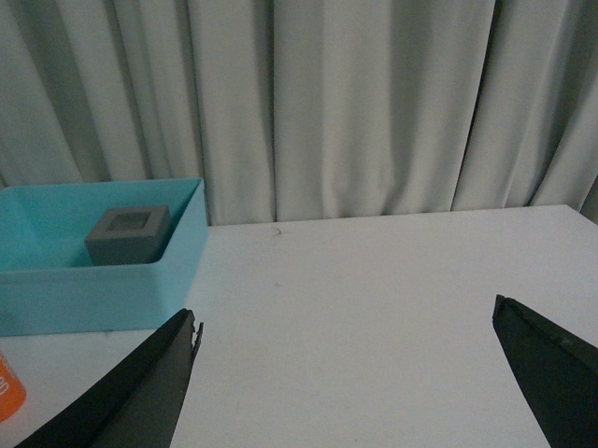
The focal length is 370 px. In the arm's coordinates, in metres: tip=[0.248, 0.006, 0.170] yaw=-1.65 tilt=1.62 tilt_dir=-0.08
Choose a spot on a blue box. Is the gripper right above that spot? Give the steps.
Blue box: at (94, 305)
Spot straight below the gripper: below the picture
Gap right in the picture ~ -0.253 m
Gap up in the picture ~ 0.258 m
Picture right, in the arm's axes = (cos(yaw), sin(yaw)) = (cos(-1.65), sin(-1.65)) = (-0.079, -0.997)
Picture up, in the arm's axes = (-sin(yaw), cos(yaw)) = (0.997, -0.079)
Move = gap right * picture right + gap up * picture up = -0.253 * (-0.079, -0.997) + 0.258 * (0.997, -0.079) = (0.277, 0.232) m
New position = tip + move = (0.248, 0.006) + (0.277, 0.232) = (0.525, 0.238) m
Distance to move = sqrt(0.277**2 + 0.232**2) = 0.361 m
Lined up (within 0.02 m)? 0.361 >= 0.02, so no
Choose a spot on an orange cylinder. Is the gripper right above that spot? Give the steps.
Orange cylinder: at (15, 397)
Spot straight below the gripper: below the picture
Gap right in the picture ~ -0.295 m
Gap up in the picture ~ 0.163 m
Picture right, in the arm's axes = (cos(yaw), sin(yaw)) = (cos(-1.65), sin(-1.65)) = (-0.079, -0.997)
Picture up, in the arm's axes = (-sin(yaw), cos(yaw)) = (0.997, -0.079)
Move = gap right * picture right + gap up * picture up = -0.295 * (-0.079, -0.997) + 0.163 * (0.997, -0.079) = (0.186, 0.281) m
New position = tip + move = (0.248, 0.006) + (0.186, 0.281) = (0.434, 0.287) m
Distance to move = sqrt(0.186**2 + 0.281**2) = 0.337 m
Lined up (within 0.02 m)? 0.337 >= 0.02, so no
